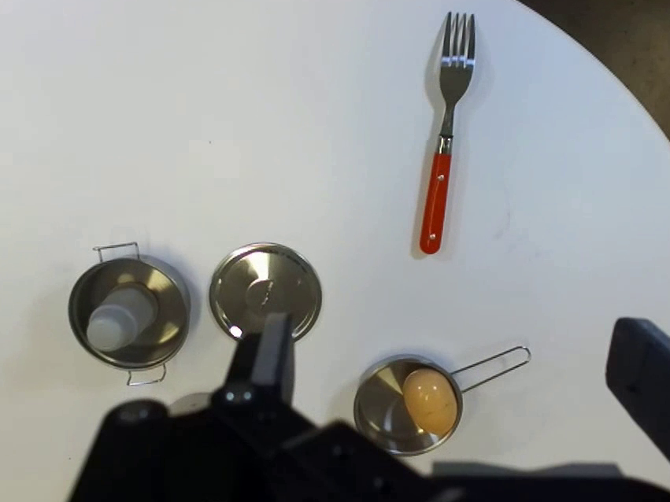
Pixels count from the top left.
Input: Facing the camera, which way do I nudge the brownish egg at (431,403) so it gets nearer the flat metal lid, my right or left?
A: right B: left
Output: A
Input: If the brownish egg at (431,403) rolls and bumps the flat metal lid, does the flat metal lid get pushed right or left as the camera sees it?
A: left B: right
Output: A
